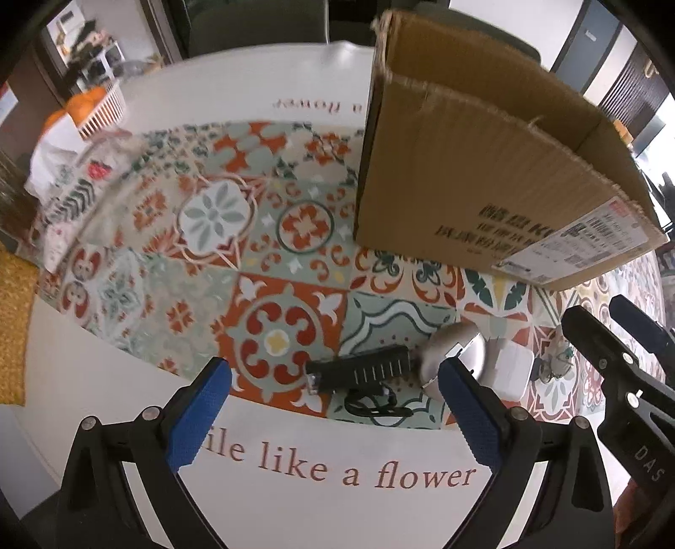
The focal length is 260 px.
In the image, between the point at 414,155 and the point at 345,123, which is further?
the point at 345,123

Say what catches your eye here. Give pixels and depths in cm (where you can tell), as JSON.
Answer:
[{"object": "yellow woven mat", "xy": [13, 320]}, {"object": "white square charger", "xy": [511, 370], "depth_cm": 15.9}, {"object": "open cardboard box", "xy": [426, 198], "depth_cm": 13.0}, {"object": "cable", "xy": [382, 411]}]

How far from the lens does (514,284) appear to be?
21.0cm

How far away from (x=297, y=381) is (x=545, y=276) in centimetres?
23.4

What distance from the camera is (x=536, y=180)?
0.09 m

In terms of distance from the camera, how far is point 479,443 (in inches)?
2.67

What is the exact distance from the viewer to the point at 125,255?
21.5 cm

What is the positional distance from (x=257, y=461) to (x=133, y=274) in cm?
21.5

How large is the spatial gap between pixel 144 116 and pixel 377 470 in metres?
0.60

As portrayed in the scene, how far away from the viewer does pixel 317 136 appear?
0.26 meters

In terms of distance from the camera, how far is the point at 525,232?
0.13m

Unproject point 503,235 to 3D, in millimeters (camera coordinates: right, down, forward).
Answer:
(110, -34, 141)

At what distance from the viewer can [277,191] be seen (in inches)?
9.20

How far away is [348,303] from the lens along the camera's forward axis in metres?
0.20

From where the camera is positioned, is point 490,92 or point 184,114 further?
point 184,114

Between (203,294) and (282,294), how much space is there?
7.2 centimetres

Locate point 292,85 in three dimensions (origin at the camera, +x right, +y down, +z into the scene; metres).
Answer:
(-0.061, -0.297, 0.293)

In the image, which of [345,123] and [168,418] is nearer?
[168,418]
